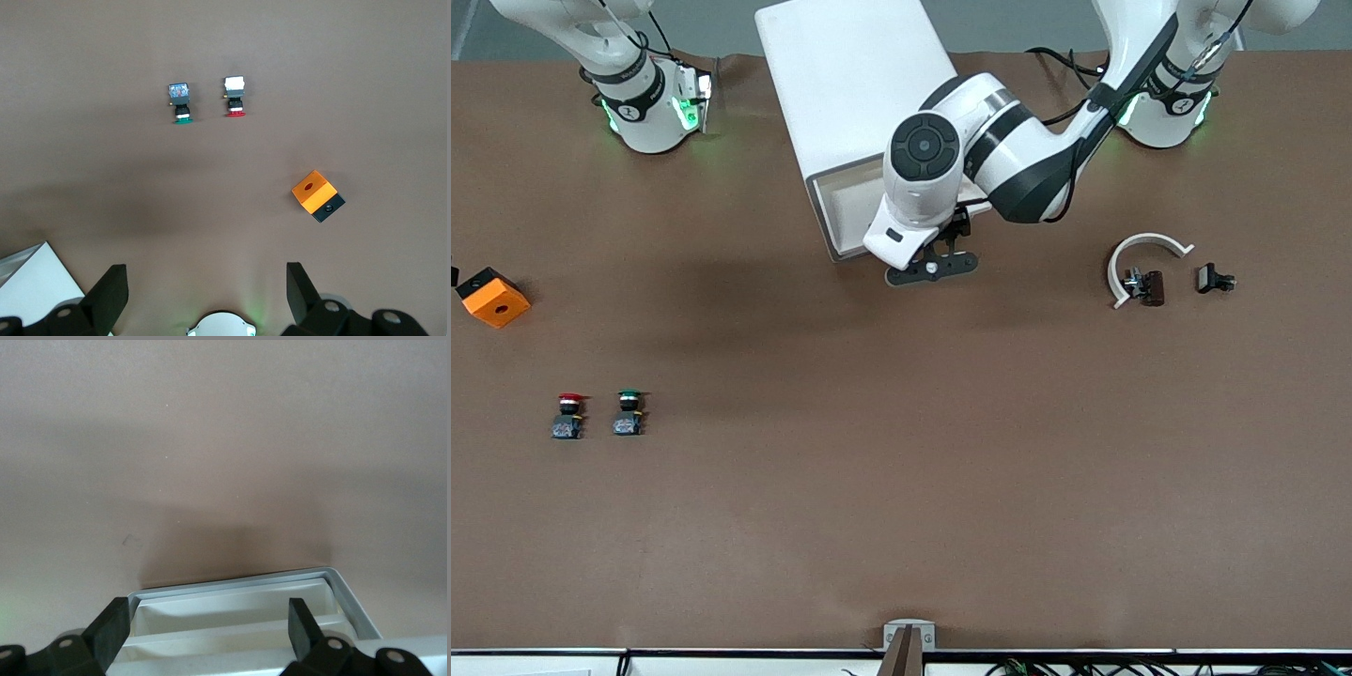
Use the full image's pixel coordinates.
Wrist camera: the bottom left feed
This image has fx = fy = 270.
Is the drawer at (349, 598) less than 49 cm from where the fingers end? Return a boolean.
True

